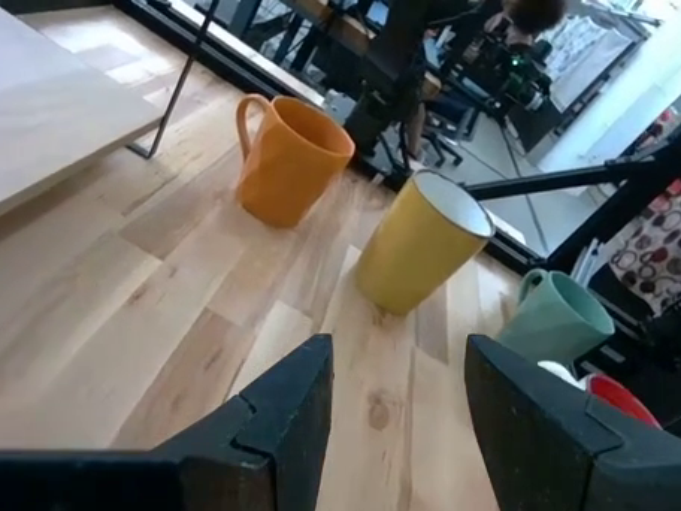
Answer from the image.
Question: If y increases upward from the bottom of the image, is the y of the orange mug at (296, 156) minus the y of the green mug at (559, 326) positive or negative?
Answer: positive

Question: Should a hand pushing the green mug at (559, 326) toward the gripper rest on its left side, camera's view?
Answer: no

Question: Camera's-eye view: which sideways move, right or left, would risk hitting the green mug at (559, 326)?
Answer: right

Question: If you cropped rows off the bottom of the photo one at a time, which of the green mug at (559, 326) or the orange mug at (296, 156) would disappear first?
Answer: the green mug

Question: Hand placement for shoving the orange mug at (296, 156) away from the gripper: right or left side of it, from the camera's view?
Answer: right

